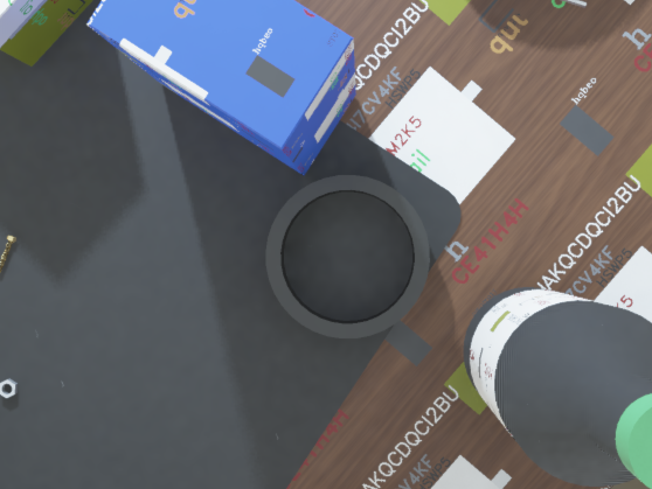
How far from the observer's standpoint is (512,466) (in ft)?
2.075

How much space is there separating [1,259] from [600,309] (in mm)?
362

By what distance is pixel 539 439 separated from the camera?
1.410ft

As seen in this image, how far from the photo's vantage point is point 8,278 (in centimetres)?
64.1

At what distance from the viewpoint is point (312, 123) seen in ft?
1.672

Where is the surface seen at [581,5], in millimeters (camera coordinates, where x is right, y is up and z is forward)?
(148, 139, 629)

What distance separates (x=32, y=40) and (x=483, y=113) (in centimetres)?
26.1

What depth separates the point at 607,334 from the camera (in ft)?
1.386

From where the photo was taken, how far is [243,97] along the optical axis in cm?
46.2

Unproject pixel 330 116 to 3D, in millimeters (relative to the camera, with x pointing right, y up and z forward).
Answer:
(2, 67, 567)

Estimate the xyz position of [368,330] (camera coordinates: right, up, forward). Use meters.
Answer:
(0.024, -0.049, 0.610)

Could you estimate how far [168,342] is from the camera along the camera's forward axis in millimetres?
638

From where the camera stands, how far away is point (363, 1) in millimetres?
636

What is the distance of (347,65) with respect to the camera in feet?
1.650
